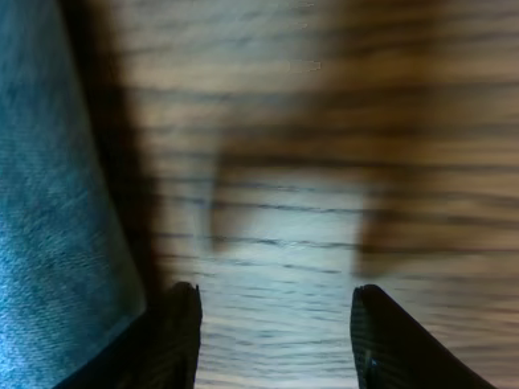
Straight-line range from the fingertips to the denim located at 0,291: 6cm.
